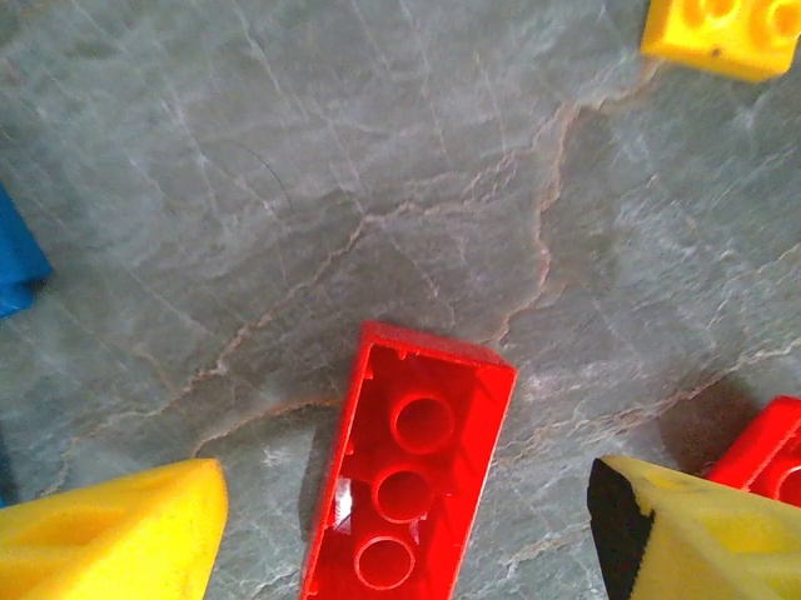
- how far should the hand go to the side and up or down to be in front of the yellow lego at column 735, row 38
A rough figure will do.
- Right 0.07 m / up 0.08 m.
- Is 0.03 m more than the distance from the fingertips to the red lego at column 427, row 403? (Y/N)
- Y.
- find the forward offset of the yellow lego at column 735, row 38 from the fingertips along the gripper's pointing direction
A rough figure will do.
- 0.05 m.
